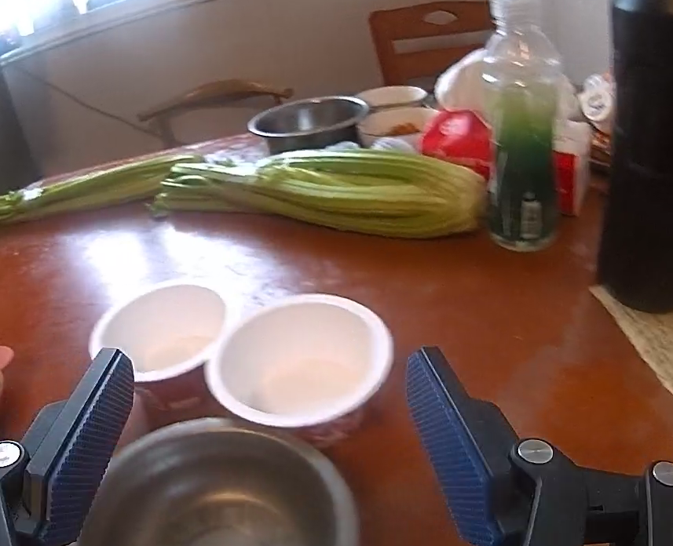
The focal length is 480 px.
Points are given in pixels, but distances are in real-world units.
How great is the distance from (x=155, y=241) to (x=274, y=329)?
278 mm

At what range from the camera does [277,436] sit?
0.794 ft

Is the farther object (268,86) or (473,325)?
(268,86)

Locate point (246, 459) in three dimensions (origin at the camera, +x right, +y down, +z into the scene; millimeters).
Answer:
(-46, 102, 245)

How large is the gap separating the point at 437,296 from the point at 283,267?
0.148 metres

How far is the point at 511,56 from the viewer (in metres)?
0.329

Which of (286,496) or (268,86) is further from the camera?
(268,86)

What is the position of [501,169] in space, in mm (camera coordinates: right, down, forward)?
(141, -85, 388)

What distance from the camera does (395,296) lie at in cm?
39.4

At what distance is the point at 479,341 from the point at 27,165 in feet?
4.915

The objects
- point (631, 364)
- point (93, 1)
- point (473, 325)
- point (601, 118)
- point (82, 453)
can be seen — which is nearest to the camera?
point (82, 453)

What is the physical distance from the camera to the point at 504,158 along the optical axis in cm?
37.8

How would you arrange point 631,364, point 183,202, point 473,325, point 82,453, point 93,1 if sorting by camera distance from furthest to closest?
point 93,1 > point 183,202 > point 473,325 > point 631,364 > point 82,453

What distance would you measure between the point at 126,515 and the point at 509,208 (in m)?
0.364

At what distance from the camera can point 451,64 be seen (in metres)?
1.189

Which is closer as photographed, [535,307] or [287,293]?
[535,307]

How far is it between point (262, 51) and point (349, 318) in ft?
4.114

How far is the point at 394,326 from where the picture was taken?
14.39 inches

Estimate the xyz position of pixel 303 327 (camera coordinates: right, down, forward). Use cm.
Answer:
(-2.2, 3.7, 32.2)

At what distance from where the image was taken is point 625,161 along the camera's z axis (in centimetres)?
29.1

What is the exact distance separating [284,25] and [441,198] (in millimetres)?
1123

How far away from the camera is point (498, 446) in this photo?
8.4 cm

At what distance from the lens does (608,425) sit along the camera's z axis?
0.257 metres
